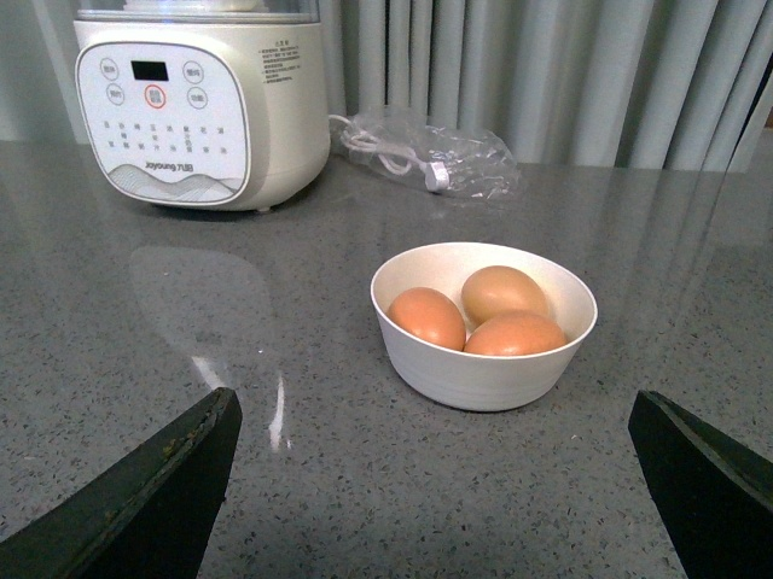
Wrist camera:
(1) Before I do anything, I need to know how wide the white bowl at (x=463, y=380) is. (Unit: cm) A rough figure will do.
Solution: Around 10 centimetres.
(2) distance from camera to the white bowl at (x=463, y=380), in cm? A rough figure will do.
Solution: Around 22 centimetres.
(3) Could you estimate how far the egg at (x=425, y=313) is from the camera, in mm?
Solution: Around 250 millimetres.
